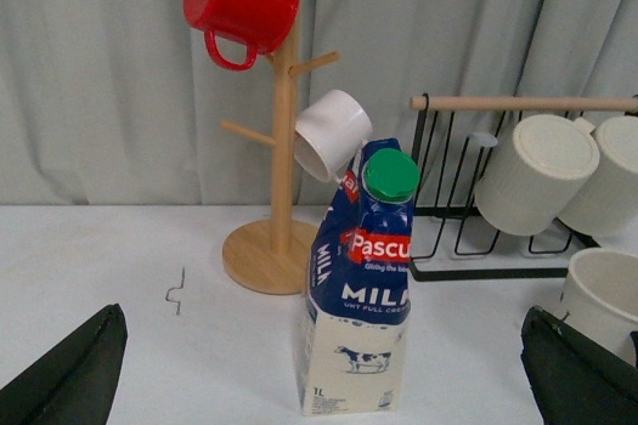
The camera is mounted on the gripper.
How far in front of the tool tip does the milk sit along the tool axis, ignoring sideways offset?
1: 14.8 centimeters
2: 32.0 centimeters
1: 14.8 centimeters
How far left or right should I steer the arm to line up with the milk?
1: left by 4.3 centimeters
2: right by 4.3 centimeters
2: right by 4.3 centimeters
